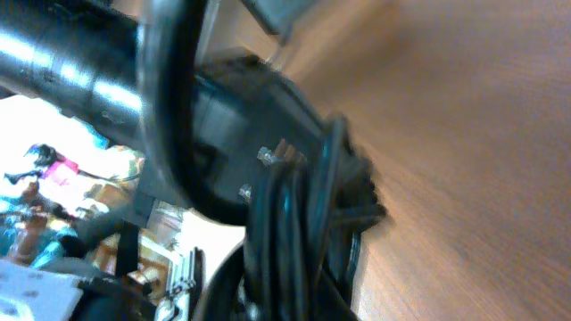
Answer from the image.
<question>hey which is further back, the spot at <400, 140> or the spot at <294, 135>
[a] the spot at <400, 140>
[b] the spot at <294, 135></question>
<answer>[a] the spot at <400, 140></answer>
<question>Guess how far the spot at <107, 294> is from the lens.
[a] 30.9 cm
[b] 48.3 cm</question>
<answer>[a] 30.9 cm</answer>
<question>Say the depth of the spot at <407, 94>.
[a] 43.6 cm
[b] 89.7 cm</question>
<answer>[a] 43.6 cm</answer>
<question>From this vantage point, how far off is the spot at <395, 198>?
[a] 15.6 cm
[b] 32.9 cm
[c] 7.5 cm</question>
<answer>[b] 32.9 cm</answer>
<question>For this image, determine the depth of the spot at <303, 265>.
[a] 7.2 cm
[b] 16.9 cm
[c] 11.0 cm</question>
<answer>[a] 7.2 cm</answer>
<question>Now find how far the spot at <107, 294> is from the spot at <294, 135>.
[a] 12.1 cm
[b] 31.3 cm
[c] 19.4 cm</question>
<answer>[b] 31.3 cm</answer>
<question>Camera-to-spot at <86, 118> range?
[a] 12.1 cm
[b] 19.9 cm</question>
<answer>[a] 12.1 cm</answer>
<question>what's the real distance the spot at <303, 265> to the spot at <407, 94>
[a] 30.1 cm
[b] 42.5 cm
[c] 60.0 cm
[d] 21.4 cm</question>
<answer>[b] 42.5 cm</answer>
